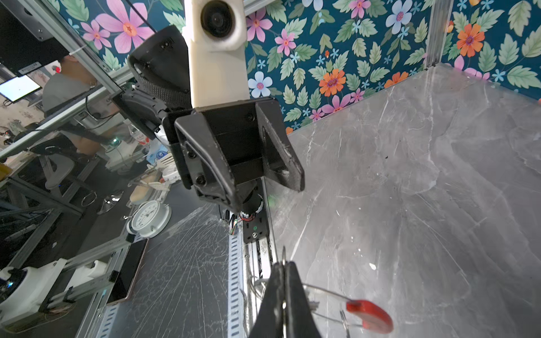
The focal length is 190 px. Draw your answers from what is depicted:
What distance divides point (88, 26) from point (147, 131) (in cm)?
35.8

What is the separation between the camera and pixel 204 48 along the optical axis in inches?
5.51

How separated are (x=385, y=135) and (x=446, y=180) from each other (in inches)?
7.42

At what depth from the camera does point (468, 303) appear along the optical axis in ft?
0.976

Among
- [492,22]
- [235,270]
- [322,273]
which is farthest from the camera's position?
[492,22]

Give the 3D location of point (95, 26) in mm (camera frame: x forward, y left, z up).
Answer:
(493, 488, 330)

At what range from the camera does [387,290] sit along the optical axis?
0.341m

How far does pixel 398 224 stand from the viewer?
1.325ft

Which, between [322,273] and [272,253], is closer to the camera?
[322,273]

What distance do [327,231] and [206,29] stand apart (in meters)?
0.425

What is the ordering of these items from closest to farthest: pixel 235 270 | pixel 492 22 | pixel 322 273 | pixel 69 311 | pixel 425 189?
pixel 322 273, pixel 425 189, pixel 235 270, pixel 492 22, pixel 69 311

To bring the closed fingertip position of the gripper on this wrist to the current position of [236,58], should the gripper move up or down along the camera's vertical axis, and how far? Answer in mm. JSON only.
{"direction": "up", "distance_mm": 134}

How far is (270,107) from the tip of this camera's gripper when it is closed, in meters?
0.114

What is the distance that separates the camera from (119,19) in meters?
0.494

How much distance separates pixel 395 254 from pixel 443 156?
0.860 feet

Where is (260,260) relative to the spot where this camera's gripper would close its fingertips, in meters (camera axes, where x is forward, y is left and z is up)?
(0.366, 0.055, -0.171)

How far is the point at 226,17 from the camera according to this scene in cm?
13.2

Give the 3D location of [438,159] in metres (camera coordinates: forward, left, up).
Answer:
(0.458, -0.372, 0.007)

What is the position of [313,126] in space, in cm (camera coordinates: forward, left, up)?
(71.6, -11.2, 12.8)

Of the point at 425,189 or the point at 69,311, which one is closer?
the point at 425,189

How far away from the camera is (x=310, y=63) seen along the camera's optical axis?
26.22 inches

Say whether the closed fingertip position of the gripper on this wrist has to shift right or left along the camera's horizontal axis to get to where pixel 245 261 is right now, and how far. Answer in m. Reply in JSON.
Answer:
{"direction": "left", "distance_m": 0.092}

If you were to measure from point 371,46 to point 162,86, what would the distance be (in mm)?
712

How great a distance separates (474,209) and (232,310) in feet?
1.729

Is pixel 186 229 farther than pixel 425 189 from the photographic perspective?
Yes

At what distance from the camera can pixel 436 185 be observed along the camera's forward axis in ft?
1.391

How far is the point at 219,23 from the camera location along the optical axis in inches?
5.21
